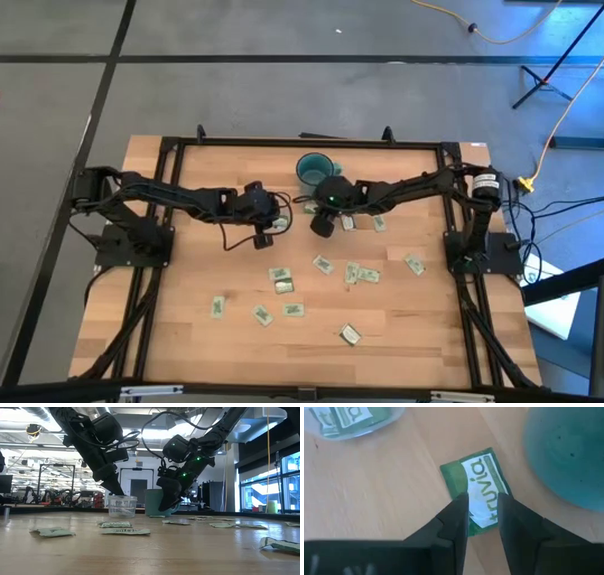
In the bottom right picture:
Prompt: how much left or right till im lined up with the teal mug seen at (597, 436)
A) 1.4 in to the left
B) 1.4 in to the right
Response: B) 1.4 in to the right

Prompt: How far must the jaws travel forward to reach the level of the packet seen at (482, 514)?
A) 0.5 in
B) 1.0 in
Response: A) 0.5 in

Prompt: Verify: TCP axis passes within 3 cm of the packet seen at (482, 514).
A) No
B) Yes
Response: B) Yes

